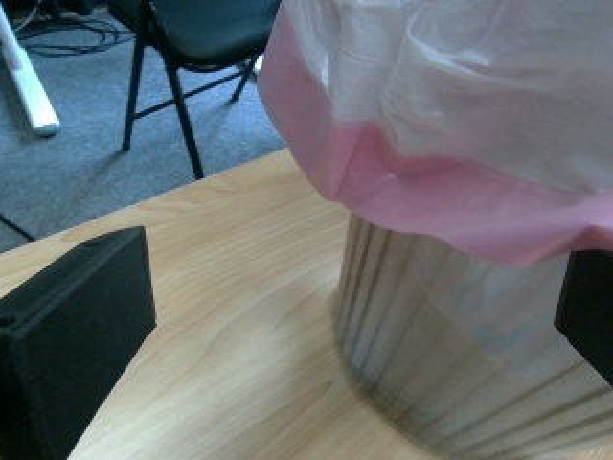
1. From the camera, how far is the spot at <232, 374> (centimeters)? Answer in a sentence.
The camera sees the spot at <232, 374> at a depth of 24.2 cm.
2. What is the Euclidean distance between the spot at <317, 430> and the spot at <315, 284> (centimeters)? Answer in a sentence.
The distance separating the spot at <317, 430> and the spot at <315, 284> is roughly 9.4 cm.
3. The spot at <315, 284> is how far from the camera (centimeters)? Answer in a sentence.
Seen from the camera, the spot at <315, 284> lies at a depth of 28.8 cm.
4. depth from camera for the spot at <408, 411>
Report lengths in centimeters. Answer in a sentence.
The camera sees the spot at <408, 411> at a depth of 22.4 cm.
